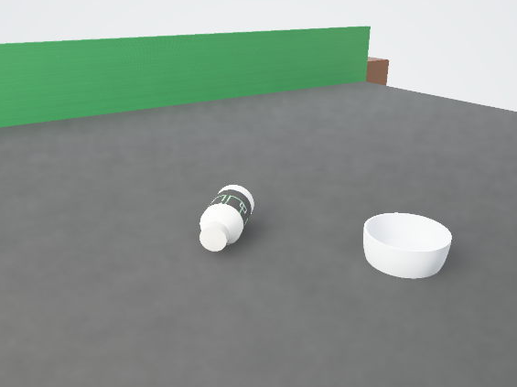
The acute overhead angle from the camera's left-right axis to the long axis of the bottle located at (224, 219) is 79°.
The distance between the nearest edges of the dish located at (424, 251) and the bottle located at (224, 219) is 0.135 m.
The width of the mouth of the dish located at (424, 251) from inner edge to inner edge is 0.085 m.
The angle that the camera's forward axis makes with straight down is 67°.
